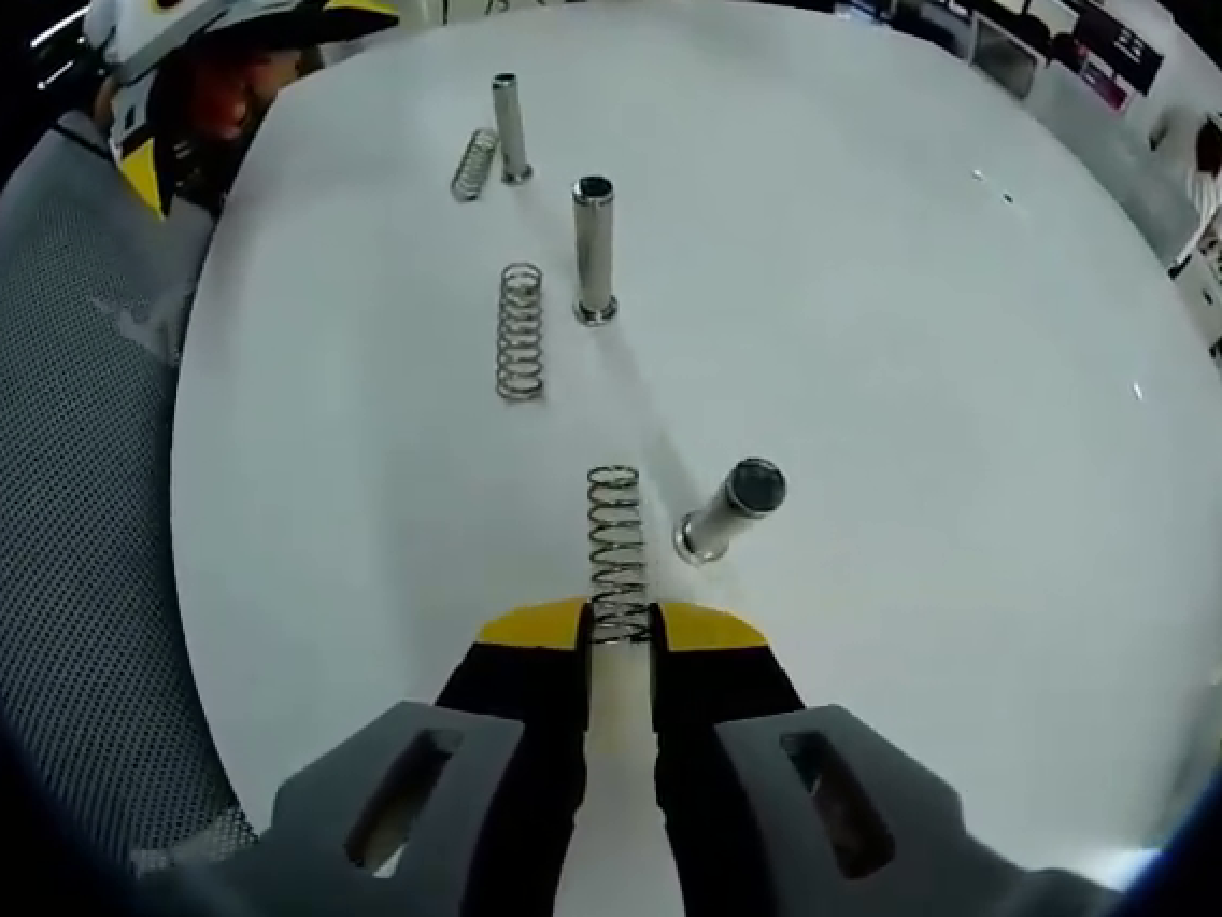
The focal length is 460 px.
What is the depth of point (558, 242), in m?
0.191
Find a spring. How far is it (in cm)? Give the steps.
Pixel: (614, 487)
Opposite edges: (590, 555), (644, 552)
Size in the image = sqrt((644 - 590)**2 + (555 - 552)**2) = 54 px
Real size ~ 1.6 cm
Depth = focal length * real size / size in the image = 460 * 1.6 / 54 = 13.6 cm
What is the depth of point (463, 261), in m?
0.186
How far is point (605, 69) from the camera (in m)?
0.287
